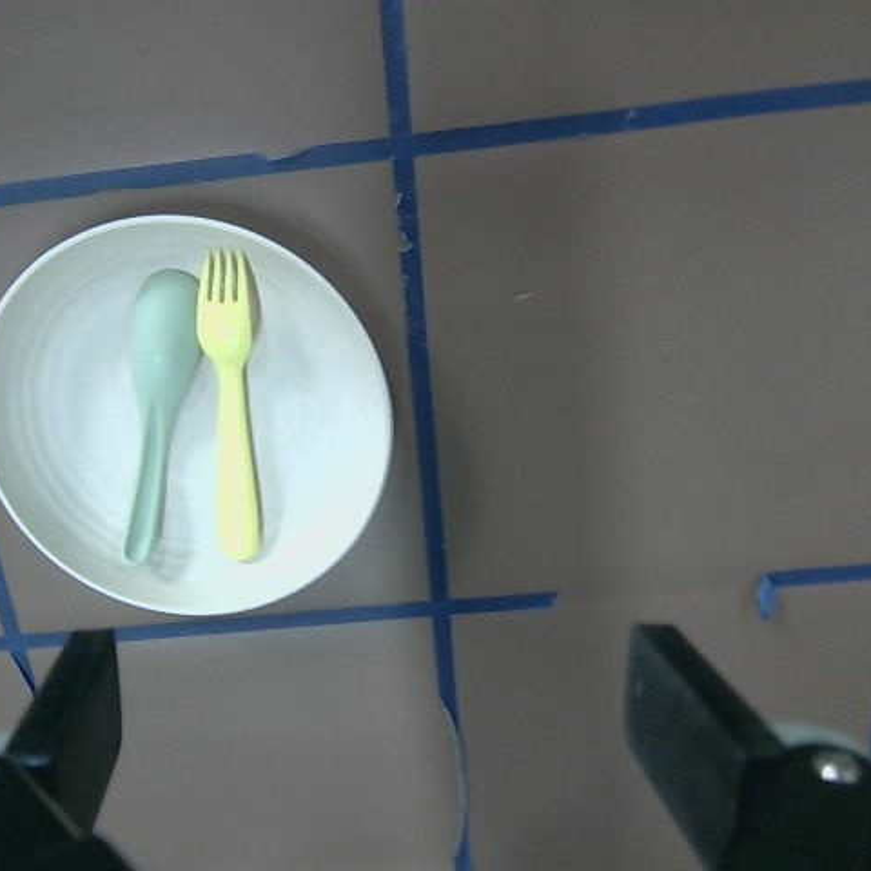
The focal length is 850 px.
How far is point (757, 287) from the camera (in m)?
0.393
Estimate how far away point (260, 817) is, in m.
0.511
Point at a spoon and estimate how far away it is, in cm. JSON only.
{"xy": [164, 345], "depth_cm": 39.6}
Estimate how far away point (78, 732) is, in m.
0.120
